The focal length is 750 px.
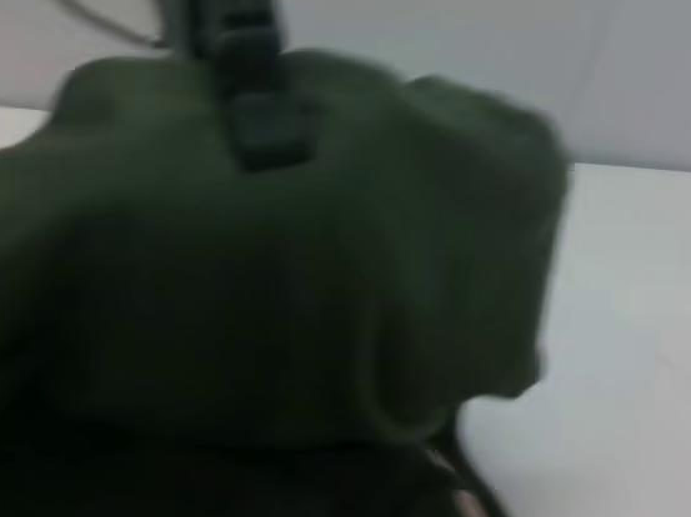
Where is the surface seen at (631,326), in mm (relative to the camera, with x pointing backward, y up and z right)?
(-561, -50, 211)

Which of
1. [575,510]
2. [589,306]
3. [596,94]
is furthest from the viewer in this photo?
[596,94]

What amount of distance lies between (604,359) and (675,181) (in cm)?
57.6

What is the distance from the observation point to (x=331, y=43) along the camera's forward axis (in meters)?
0.815

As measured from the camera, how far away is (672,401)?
18.57 inches

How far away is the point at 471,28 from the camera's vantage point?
2.813 ft

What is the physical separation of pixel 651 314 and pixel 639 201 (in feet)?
1.052

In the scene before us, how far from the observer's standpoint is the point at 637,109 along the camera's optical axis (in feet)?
3.227

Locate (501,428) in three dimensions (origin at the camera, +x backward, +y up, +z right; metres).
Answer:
(-0.403, -0.091, 0.083)

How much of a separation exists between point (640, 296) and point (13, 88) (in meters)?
0.606

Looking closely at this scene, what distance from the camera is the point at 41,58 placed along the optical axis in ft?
2.412

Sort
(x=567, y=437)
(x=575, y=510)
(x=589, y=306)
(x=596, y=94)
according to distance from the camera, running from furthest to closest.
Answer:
(x=596, y=94)
(x=589, y=306)
(x=567, y=437)
(x=575, y=510)

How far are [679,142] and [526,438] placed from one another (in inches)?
30.10

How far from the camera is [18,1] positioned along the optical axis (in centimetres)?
70.6

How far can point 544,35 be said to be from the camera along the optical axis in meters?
0.890

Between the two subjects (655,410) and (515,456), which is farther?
(655,410)

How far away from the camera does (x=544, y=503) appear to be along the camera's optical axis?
354mm

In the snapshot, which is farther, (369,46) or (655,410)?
(369,46)

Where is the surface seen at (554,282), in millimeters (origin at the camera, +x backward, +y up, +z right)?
(-610, -20, 167)

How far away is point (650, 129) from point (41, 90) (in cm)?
74.2

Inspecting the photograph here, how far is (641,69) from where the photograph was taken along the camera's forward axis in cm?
95.4

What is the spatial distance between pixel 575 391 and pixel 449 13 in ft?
1.700

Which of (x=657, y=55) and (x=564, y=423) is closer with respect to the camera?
(x=564, y=423)
